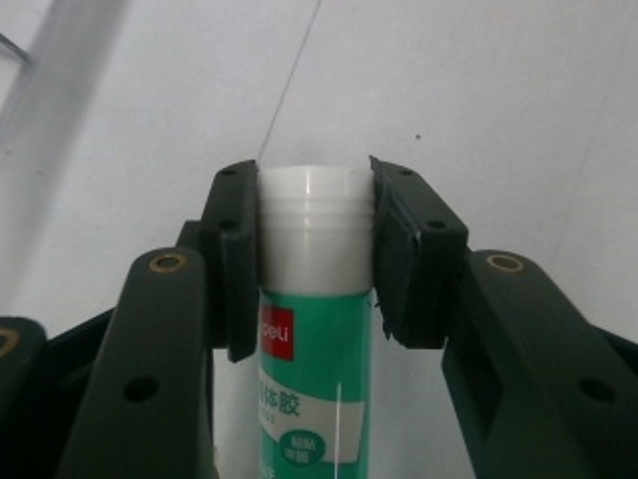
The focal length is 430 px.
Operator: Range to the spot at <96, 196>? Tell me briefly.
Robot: It's 13.1 centimeters away.
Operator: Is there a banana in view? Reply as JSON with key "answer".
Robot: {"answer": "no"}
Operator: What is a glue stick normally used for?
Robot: Sticking paper together
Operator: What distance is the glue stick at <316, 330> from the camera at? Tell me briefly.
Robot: It's about 8.4 centimeters away.
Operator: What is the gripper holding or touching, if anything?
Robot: The gripper is holding a green glue stick by its white cap.
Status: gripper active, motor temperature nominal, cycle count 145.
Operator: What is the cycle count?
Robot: 145 cycles
